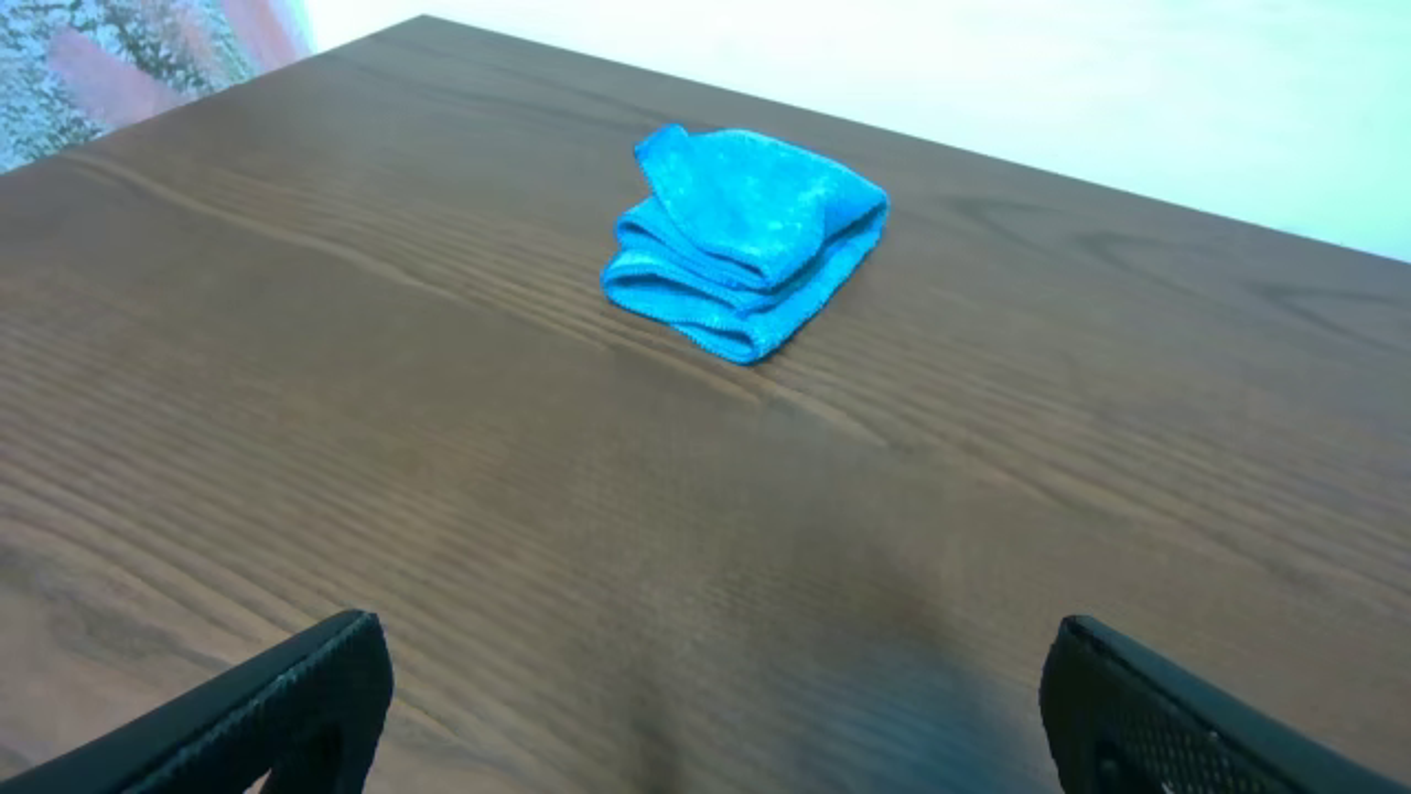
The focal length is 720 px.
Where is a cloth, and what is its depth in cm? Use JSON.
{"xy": [746, 239], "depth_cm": 36.8}
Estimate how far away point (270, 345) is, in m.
0.334
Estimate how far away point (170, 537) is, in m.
0.257
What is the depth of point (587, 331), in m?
0.362
